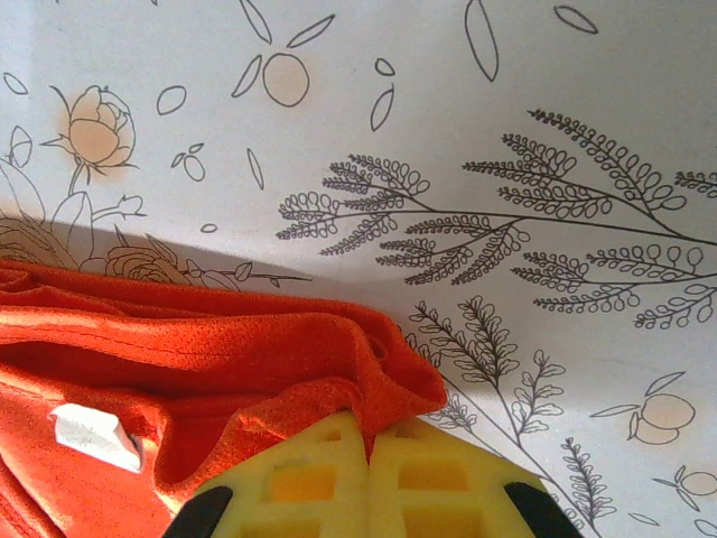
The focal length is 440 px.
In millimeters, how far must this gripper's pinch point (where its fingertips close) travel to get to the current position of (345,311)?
27

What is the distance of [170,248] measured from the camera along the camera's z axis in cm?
10.3

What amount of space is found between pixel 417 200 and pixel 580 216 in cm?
2.9

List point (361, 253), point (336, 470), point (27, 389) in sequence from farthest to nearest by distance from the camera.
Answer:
point (27, 389)
point (361, 253)
point (336, 470)

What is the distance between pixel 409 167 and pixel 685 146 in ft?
0.144

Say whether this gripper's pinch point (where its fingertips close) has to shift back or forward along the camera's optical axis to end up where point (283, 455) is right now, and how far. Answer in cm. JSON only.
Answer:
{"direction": "back", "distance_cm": 2.1}

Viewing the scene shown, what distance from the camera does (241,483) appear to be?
6.4 centimetres

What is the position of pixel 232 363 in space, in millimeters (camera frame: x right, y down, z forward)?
(-29, 22, 99)

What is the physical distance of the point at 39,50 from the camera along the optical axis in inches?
3.57

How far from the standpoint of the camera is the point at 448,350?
0.095 m

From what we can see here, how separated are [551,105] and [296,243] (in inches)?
2.16

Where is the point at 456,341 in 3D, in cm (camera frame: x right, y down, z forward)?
(2.0, 1.6, 9.3)

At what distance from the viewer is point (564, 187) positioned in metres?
0.075

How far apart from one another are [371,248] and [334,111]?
0.027m

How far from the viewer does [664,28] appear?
2.46 inches

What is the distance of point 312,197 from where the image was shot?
0.088 m

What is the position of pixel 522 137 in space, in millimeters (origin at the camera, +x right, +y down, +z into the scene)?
(27, -22, 74)

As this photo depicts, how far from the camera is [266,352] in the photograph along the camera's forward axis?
9.7 centimetres

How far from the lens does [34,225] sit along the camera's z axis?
0.368 ft

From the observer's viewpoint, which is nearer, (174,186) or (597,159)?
(597,159)

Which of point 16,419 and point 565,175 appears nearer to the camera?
point 565,175

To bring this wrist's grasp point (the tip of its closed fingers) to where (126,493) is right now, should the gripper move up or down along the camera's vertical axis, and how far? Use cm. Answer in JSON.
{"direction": "down", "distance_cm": 2.7}

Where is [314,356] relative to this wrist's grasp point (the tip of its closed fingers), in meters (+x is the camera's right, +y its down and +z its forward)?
(-0.012, -0.016, 0.002)

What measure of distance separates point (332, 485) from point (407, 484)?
0.012m

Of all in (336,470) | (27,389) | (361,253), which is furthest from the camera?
(27,389)
